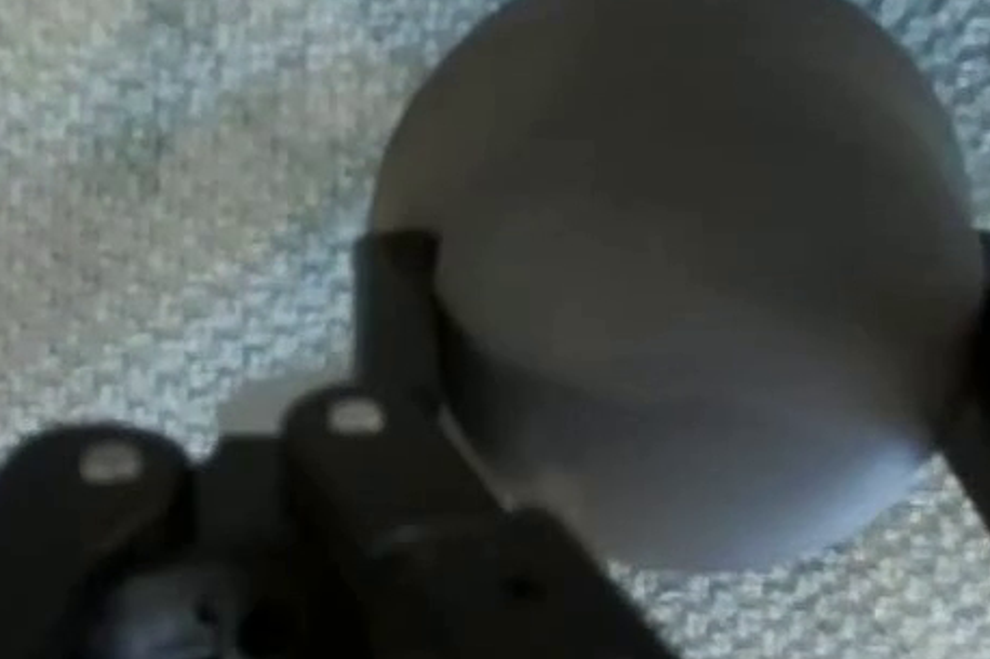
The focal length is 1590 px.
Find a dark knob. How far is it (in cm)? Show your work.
Pixel: (684, 245)
Edges: (471, 373), (952, 132)
Size in the image = √((952 − 471)² + (373 − 132)²) = 538 px
Actual size ≈ 5.2 cm
Distance = focal length × actual size / size in the image = 1590 × 5.2 / 538 = 15.4 cm
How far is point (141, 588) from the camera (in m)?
0.109
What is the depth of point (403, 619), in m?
0.098
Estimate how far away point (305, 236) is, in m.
0.197
